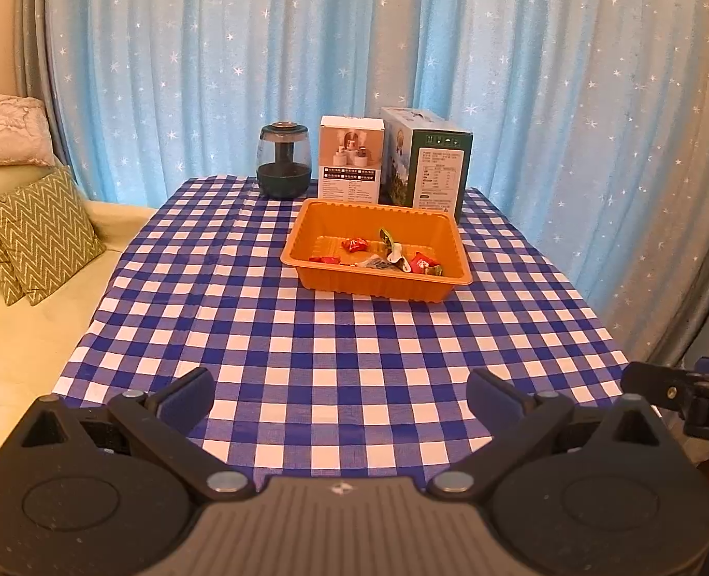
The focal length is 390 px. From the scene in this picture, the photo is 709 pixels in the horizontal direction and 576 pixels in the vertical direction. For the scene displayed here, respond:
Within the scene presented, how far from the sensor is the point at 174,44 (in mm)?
915

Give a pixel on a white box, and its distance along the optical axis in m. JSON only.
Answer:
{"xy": [351, 162], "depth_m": 0.780}

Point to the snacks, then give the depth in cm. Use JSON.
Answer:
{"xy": [396, 253], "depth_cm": 62.7}

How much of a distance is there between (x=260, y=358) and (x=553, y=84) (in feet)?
3.239

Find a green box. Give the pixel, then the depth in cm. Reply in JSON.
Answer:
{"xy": [429, 162], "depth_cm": 70.8}

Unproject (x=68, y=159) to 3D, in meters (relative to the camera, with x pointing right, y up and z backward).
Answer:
(-1.166, 0.517, -1.191)

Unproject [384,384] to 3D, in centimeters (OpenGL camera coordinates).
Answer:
(3.6, -11.4, -44.7)

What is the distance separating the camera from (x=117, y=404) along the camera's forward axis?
0.266ft

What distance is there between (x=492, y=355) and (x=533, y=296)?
0.599ft

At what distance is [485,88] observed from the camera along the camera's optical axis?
862mm

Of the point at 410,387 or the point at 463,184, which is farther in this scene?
the point at 463,184

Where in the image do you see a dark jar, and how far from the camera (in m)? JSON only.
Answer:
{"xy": [284, 162], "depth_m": 0.834}

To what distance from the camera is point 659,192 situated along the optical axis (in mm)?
941

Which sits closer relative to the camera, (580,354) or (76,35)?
(580,354)

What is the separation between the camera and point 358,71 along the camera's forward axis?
3.199 ft

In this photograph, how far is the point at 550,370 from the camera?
0.472 m

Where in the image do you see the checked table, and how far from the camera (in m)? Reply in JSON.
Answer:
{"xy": [351, 343], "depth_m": 0.500}

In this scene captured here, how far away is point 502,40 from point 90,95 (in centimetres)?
139.4

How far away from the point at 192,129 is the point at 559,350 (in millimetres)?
1187

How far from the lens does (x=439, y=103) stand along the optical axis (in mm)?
964

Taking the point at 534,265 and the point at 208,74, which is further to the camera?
the point at 208,74

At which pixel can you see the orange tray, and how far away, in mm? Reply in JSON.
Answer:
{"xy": [320, 229], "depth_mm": 703}

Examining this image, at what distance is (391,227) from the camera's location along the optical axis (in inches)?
27.34
